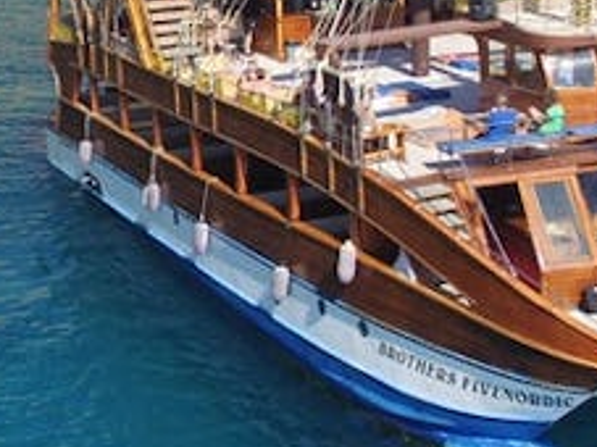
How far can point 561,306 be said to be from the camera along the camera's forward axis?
67.8ft

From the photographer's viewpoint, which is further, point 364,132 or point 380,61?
point 380,61

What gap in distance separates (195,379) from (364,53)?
7799 millimetres

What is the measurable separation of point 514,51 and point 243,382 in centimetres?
659

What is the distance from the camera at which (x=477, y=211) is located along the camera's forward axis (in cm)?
2105

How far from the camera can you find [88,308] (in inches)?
1058

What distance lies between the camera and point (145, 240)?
2964 cm

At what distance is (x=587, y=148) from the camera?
21760 millimetres

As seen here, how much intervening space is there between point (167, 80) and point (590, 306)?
9.61m

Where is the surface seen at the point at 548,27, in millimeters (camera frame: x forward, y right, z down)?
(22265, 3570, -2841)

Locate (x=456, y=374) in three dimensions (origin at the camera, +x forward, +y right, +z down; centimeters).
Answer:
(2091, 207, 199)

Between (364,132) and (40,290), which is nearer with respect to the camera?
(364,132)

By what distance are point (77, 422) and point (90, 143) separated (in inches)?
369

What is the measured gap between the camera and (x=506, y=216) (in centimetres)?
2185

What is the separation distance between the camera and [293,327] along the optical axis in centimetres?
2404

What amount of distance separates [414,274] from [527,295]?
2496mm

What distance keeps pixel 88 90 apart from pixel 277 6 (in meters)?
4.43

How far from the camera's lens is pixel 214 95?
2565cm

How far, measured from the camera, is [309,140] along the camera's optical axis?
2287 cm

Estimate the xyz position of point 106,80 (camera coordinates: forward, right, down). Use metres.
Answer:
(30.10, -3.83, -2.85)
